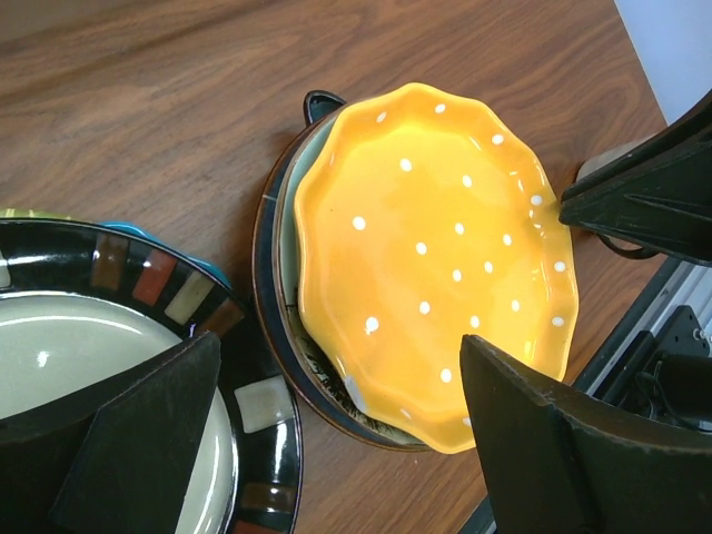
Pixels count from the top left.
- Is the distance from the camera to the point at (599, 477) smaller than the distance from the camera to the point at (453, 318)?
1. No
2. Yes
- 2. Yes
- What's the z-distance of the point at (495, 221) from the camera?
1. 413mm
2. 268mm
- 2. 268mm
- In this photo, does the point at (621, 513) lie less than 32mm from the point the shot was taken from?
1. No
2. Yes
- 1. No
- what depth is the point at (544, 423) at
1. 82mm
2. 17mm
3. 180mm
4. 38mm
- 1. 82mm
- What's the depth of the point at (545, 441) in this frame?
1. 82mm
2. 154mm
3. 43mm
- 1. 82mm
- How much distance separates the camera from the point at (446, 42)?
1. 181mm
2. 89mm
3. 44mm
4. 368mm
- 4. 368mm
